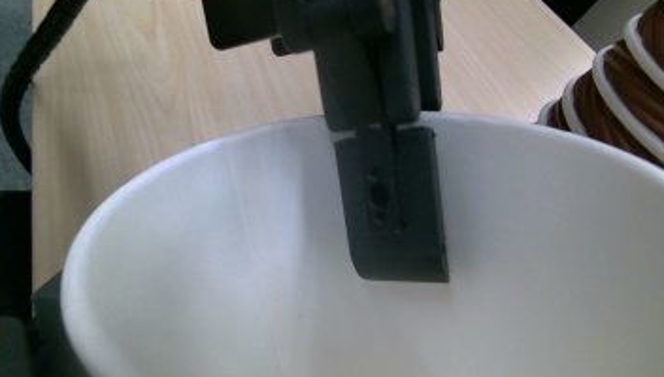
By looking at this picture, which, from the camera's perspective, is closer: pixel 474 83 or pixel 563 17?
pixel 474 83

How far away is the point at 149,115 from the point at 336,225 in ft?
0.591

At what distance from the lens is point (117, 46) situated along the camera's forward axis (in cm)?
27.4

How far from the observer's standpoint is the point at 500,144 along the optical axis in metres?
0.101

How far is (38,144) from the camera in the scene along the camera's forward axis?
21.1cm

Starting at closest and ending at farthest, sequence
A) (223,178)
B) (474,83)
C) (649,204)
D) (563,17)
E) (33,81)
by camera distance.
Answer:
(649,204), (223,178), (33,81), (474,83), (563,17)

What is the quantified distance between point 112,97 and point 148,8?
102mm

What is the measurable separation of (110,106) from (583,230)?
0.247 meters

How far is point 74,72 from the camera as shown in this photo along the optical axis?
0.248 m

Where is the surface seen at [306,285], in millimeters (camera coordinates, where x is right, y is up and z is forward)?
(-7, -28, 118)

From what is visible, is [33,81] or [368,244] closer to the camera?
[368,244]

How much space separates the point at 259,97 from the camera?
286mm

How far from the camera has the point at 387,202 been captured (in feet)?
0.267

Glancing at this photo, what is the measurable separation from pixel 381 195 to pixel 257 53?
0.870 ft

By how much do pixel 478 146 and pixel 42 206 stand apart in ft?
0.647

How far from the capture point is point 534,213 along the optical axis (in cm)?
9.8

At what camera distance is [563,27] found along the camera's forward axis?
552 mm

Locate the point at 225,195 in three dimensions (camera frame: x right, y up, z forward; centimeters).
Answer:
(-2.6, -0.2, 10.0)

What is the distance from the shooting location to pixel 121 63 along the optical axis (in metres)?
0.265

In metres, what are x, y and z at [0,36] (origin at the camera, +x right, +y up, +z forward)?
(-0.809, 0.371, 0.981)

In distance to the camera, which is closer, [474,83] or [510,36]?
[474,83]

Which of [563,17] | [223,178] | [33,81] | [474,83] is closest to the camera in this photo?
[223,178]

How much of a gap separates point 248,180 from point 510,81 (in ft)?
1.250
